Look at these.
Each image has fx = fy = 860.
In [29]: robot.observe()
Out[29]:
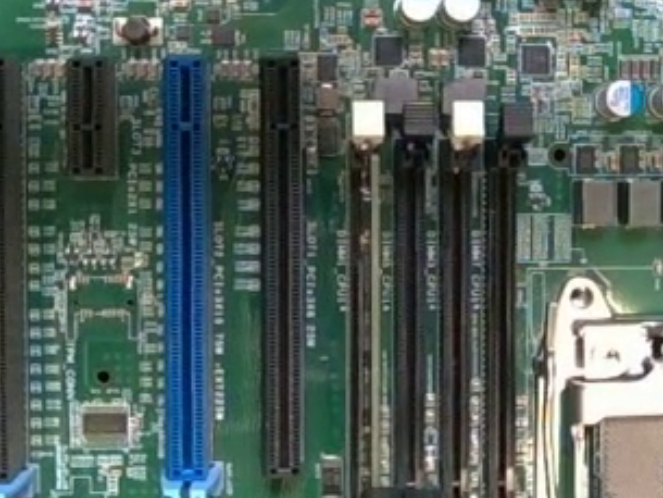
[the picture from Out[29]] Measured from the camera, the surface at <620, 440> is 7.8 in away.
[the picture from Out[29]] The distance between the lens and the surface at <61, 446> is 7.7 in.
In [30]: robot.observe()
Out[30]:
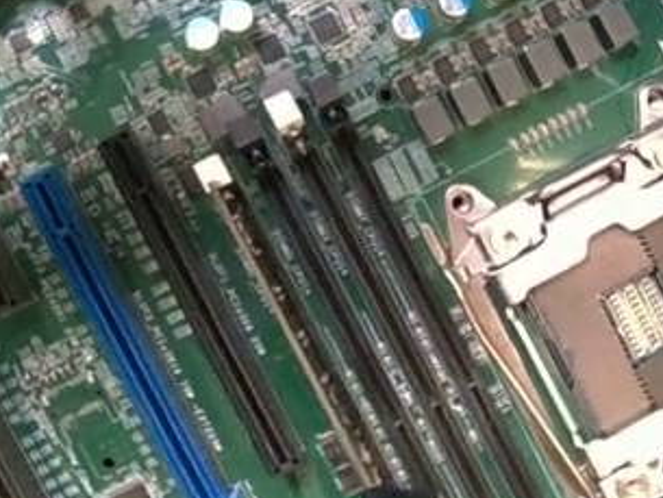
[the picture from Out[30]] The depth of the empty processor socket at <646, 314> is 8.6 in.
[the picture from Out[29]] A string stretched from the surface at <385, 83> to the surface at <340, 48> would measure 0.5 in.
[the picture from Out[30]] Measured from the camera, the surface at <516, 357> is 8.6 in away.
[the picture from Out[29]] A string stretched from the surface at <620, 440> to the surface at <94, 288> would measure 4.9 in.
